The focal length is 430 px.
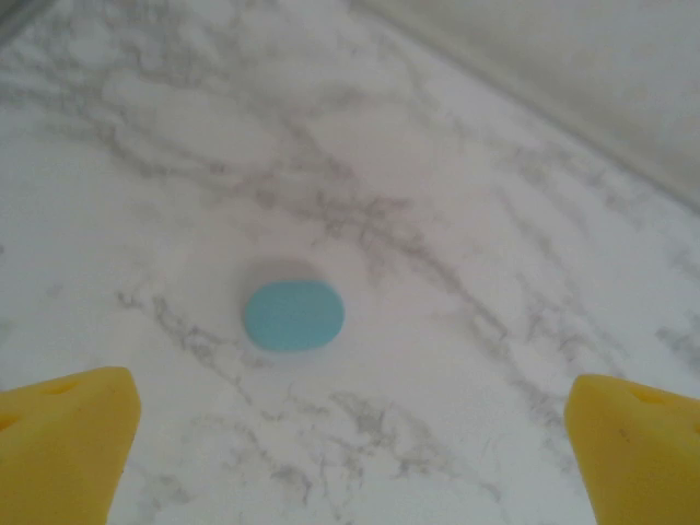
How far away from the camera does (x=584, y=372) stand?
343 millimetres

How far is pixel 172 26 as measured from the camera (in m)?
0.32

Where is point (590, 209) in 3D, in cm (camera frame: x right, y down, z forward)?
(23.7, -5.1, 41.4)

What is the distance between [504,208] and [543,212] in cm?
4.3

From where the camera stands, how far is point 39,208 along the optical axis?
9.73 inches

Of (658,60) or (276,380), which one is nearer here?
(276,380)

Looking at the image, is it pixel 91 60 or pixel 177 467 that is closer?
pixel 177 467

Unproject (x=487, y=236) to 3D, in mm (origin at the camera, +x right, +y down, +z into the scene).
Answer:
(117, -21, 358)

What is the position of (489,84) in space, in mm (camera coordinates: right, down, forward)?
(145, -180, 432)

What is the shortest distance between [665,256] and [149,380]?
18.81 inches

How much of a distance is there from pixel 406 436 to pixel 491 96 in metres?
0.33

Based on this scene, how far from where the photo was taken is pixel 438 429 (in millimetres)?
284

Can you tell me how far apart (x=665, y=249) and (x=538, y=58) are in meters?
0.23

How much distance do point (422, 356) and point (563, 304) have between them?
0.483 feet

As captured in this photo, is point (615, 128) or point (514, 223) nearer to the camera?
point (514, 223)

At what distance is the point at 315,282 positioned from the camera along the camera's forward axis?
26.4cm

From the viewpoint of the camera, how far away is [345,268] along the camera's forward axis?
302mm

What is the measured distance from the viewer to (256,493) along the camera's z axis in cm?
23.5

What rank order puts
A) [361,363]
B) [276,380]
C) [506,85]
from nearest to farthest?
[276,380] < [361,363] < [506,85]

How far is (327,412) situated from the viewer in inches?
10.37

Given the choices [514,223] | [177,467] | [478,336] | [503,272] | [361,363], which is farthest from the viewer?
[514,223]

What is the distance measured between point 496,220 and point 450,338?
0.390ft

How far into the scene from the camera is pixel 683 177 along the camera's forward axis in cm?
48.1
